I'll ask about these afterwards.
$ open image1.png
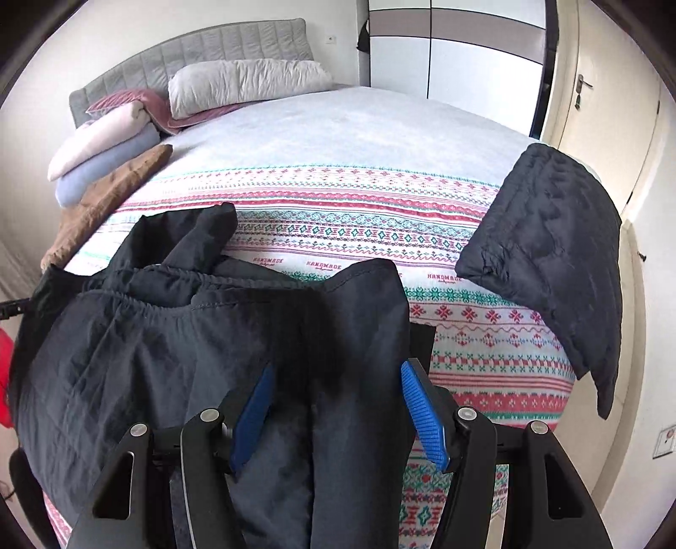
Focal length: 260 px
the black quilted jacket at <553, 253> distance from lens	21.1 centimetres
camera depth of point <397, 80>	156.3 centimetres
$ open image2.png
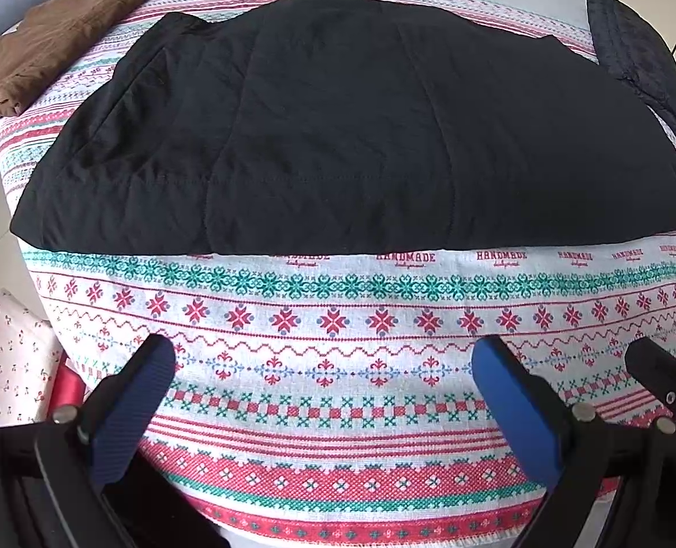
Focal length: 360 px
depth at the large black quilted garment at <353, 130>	19.9 centimetres
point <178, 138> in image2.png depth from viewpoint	21.3 centimetres
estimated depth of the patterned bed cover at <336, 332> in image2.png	19.8 centimetres
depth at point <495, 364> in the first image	19.9 centimetres
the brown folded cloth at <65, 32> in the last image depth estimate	33.6 centimetres
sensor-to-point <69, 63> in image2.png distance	34.3 centimetres
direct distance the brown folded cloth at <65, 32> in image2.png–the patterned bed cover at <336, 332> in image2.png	60.3 centimetres
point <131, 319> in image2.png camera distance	19.6 centimetres
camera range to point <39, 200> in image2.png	17.6 centimetres
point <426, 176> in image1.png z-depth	44.1 centimetres
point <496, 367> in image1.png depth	19.8 centimetres
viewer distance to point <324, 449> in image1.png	11.7 centimetres
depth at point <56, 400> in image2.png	29.2 centimetres
